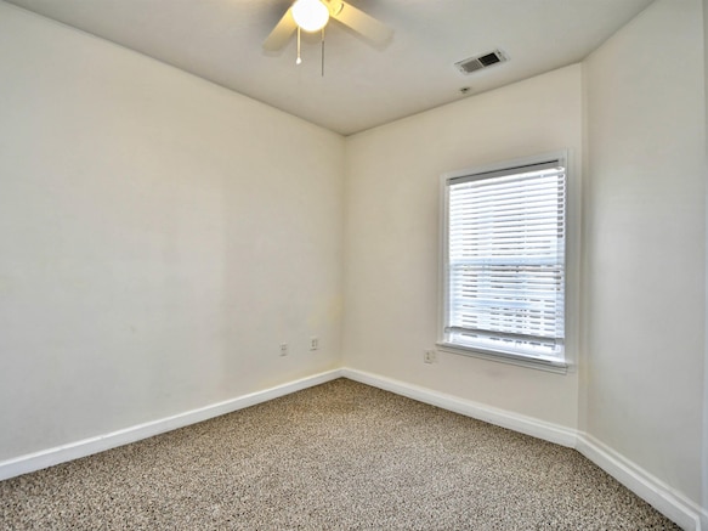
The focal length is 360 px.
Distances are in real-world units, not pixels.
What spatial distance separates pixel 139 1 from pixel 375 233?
251cm

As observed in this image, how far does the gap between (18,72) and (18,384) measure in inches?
69.8

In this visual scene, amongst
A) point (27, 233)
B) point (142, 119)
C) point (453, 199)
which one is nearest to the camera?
point (27, 233)

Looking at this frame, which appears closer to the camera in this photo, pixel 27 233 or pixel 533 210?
pixel 27 233

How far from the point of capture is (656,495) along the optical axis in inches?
73.8

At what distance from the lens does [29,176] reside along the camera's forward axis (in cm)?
205

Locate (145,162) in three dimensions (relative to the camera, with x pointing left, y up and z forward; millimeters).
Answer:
(1458, 719, 2500)

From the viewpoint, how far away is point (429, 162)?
10.9 ft

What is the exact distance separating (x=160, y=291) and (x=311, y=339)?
5.11 feet

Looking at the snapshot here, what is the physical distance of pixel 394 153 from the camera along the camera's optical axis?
141 inches

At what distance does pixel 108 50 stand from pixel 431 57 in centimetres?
214

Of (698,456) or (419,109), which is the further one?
(419,109)

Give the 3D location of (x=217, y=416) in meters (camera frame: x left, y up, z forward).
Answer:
(1.09, -1.20, 2.87)

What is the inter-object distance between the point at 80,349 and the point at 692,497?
3374 mm

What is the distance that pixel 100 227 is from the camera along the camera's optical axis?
90.6 inches

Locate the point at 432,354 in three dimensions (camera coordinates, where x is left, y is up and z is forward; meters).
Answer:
(-0.71, -0.80, 3.27)

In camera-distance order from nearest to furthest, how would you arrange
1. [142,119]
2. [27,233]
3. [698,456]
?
[698,456] < [27,233] < [142,119]

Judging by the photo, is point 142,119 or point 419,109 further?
point 419,109

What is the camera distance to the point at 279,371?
3.38 m

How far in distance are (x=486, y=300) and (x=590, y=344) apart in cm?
75

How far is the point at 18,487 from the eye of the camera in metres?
1.89

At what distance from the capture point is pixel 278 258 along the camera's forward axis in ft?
11.1

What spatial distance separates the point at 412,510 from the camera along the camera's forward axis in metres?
1.82
